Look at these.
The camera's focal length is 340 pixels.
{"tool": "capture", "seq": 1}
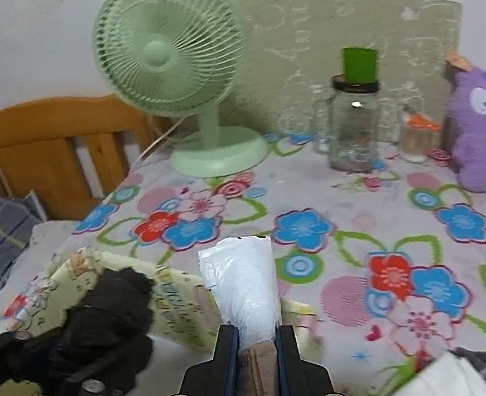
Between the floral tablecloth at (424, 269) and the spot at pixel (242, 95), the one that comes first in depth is the floral tablecloth at (424, 269).
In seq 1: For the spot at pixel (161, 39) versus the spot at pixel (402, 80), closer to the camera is the spot at pixel (161, 39).
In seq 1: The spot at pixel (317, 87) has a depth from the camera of 598 millimetres.
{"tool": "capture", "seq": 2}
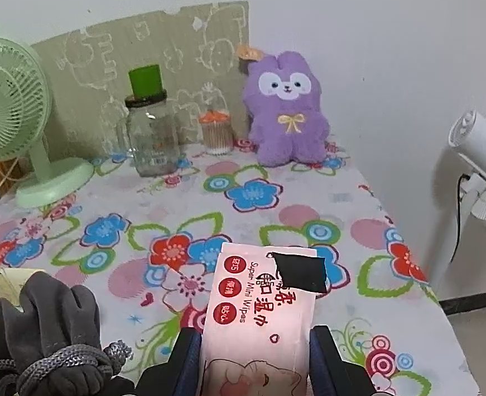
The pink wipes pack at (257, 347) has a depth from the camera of 109 millimetres.
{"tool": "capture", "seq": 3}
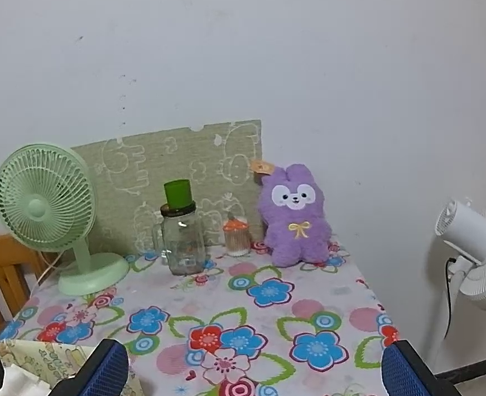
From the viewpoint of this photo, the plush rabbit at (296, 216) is 679 millimetres away.
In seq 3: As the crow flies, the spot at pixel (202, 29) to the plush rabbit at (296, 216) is 452 millimetres.
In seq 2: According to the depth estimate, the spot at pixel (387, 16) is 582 millimetres from the camera.
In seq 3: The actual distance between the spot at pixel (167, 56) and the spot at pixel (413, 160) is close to 628 millimetres.
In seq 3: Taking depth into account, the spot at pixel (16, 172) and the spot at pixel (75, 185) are 119 millimetres apart.
